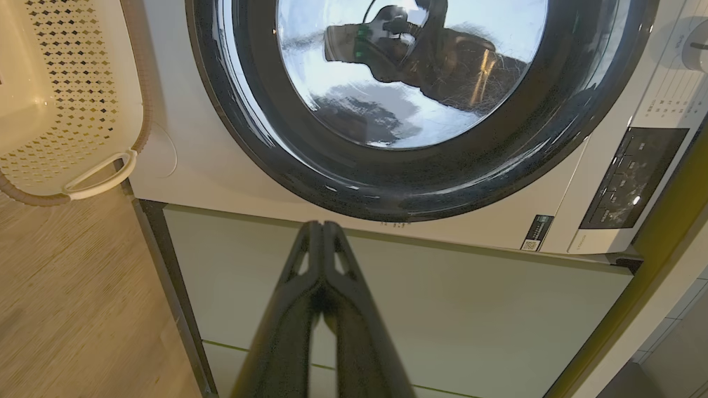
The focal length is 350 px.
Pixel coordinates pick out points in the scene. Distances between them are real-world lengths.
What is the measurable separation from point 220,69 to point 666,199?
23.70 inches

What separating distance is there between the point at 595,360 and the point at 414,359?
0.997 feet

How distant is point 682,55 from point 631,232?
0.796ft

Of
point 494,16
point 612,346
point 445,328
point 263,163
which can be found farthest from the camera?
point 445,328

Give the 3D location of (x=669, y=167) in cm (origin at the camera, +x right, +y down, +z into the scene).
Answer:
(39.2, -4.0, 44.7)

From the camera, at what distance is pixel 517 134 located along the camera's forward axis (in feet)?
1.374

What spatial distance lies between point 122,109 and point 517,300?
2.157 ft

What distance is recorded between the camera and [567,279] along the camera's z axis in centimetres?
54.0

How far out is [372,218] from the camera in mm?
479

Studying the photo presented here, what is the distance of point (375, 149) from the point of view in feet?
1.546

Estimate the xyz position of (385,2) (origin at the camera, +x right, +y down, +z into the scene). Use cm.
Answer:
(3.6, -22.6, 38.7)

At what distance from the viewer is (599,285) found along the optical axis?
1.761 feet

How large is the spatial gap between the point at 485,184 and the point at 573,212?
139mm

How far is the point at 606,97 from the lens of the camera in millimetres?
374

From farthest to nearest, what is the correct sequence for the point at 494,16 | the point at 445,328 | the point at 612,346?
the point at 445,328, the point at 612,346, the point at 494,16

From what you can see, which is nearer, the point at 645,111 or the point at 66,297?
the point at 645,111

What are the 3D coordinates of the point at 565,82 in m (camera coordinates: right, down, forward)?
(0.228, -0.126, 0.382)

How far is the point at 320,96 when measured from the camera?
0.444 metres

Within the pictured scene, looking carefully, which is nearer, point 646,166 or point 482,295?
point 646,166

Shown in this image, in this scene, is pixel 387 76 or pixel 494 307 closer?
pixel 387 76

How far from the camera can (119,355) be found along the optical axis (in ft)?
2.122

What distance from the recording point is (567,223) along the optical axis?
0.493 metres

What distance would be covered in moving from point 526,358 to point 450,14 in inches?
23.44
